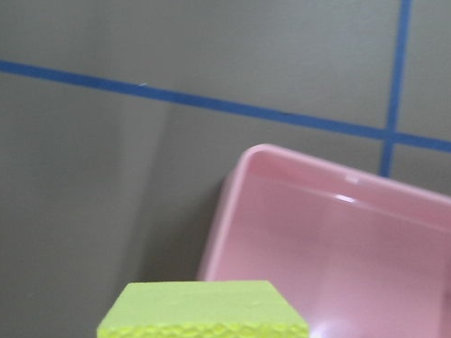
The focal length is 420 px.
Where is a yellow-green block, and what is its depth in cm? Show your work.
Location: (173, 326)
Endpoints: (99, 326), (307, 326)
Apparent size = 307 - 99 = 208 px
True size: about 6.4 cm
Distance from the camera = focal length * true size / apparent size = 420 * 6.4 / 208 = 12.9 cm
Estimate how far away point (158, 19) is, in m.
0.39
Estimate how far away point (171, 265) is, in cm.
37.1
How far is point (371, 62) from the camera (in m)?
0.39
